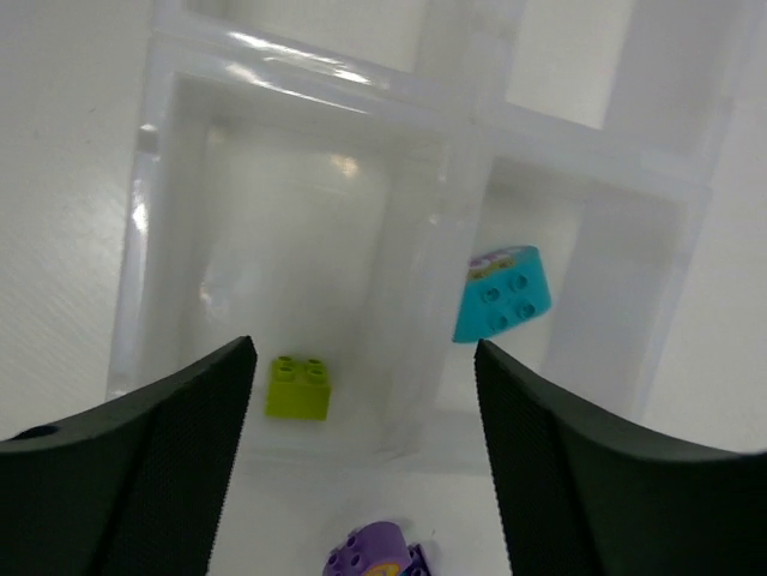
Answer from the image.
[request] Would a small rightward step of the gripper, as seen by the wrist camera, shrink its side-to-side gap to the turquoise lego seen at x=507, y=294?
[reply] yes
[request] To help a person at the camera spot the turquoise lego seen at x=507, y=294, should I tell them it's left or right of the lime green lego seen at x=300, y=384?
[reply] right
